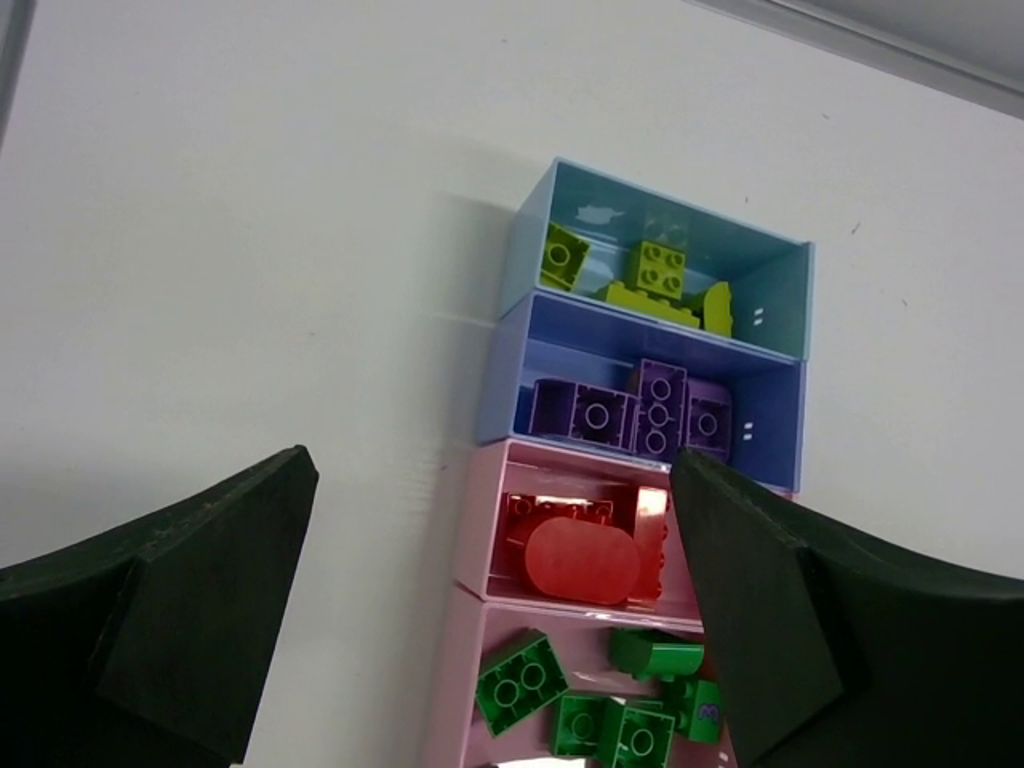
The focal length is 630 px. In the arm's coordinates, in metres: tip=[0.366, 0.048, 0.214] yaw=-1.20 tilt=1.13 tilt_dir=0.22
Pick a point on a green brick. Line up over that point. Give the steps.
Green brick: pixel (520, 680)
Where the gripper would land: (392, 503)
Error right in the picture ≈ 0.067 m
Error up in the picture ≈ -0.090 m
Picture right, in the arm's axes = (cos(yaw), sin(yaw)) = (cos(-1.20), sin(-1.20)) = (0.362, -0.932)
Picture up, in the arm's axes = (-sin(yaw), cos(yaw)) = (0.932, 0.362)
Move = error right · picture right + error up · picture up = 0.067 · (0.362, -0.932) + (-0.090) · (0.932, 0.362) = (-0.060, -0.095) m
Target = tip + move = (0.366, 0.048) + (-0.060, -0.095) = (0.306, -0.047) m
Distance to move = √((-0.060)² + (-0.095)²) = 0.112 m
Already lined up (within 0.02 m)? 0.112 ≥ 0.02, so no
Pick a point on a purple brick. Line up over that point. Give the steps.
Purple brick: pixel (660, 380)
Where the gripper would land: (392, 503)
Error right in the picture ≈ 0.153 m
Error up in the picture ≈ 0.073 m
Picture right, in the arm's axes = (cos(yaw), sin(yaw)) = (cos(-1.20), sin(-1.20)) = (0.362, -0.932)
Picture up, in the arm's axes = (-sin(yaw), cos(yaw)) = (0.932, 0.362)
Move = error right · picture right + error up · picture up = 0.153 · (0.362, -0.932) + 0.073 · (0.932, 0.362) = (0.123, -0.116) m
Target = tip + move = (0.366, 0.048) + (0.123, -0.116) = (0.489, -0.068) m
Distance to move = √(0.123² + (-0.116)²) = 0.169 m
Already lined up (within 0.02 m)? 0.169 ≥ 0.02, so no
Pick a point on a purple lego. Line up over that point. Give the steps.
Purple lego: pixel (709, 420)
Where the gripper would land: (392, 503)
Error right in the picture ≈ 0.189 m
Error up in the picture ≈ 0.051 m
Picture right, in the arm's axes = (cos(yaw), sin(yaw)) = (cos(-1.20), sin(-1.20)) = (0.362, -0.932)
Picture up, in the arm's axes = (-sin(yaw), cos(yaw)) = (0.932, 0.362)
Move = error right · picture right + error up · picture up = 0.189 · (0.362, -0.932) + 0.051 · (0.932, 0.362) = (0.116, -0.158) m
Target = tip + move = (0.366, 0.048) + (0.116, -0.158) = (0.482, -0.110) m
Distance to move = √(0.116² + (-0.158)²) = 0.196 m
Already lined up (within 0.02 m)? 0.196 ≥ 0.02, so no
